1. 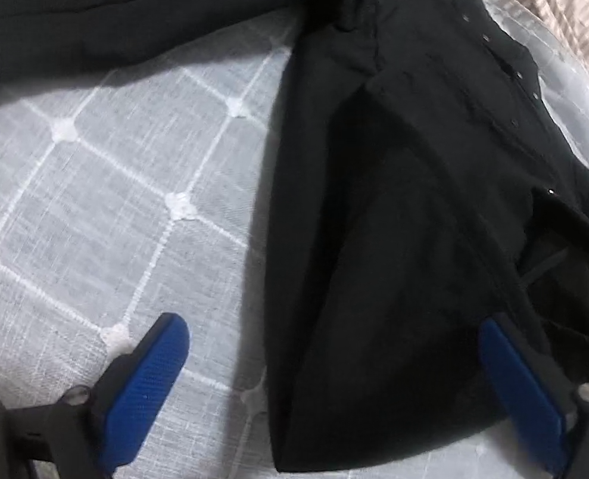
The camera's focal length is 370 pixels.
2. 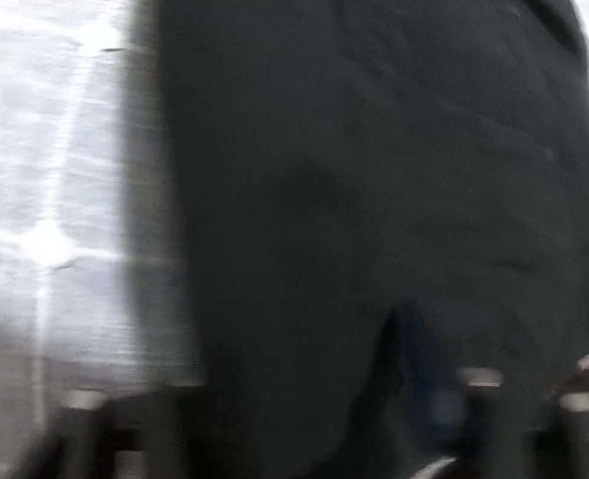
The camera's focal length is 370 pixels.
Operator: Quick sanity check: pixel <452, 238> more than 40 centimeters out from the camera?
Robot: nope
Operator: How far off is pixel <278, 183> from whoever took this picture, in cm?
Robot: Looks like 12.8 centimeters.
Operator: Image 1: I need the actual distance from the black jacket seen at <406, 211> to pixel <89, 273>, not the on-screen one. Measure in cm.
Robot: Roughly 12.9 centimeters.
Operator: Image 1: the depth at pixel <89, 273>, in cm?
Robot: I'd estimate 11.9 centimeters.
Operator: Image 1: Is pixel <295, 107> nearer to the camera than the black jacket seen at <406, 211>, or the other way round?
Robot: The black jacket seen at <406, 211> is closest.
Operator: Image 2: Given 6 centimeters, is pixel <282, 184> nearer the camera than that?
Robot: nope
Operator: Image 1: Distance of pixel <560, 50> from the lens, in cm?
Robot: Estimated at 55.3 centimeters.
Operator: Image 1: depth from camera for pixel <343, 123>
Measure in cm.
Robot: Estimated at 19.4 centimeters.
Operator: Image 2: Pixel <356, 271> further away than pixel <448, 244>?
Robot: nope
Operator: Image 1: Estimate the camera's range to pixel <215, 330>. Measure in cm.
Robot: The depth is 14.1 centimeters.
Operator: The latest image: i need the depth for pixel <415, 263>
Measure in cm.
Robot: That's 15.5 centimeters.
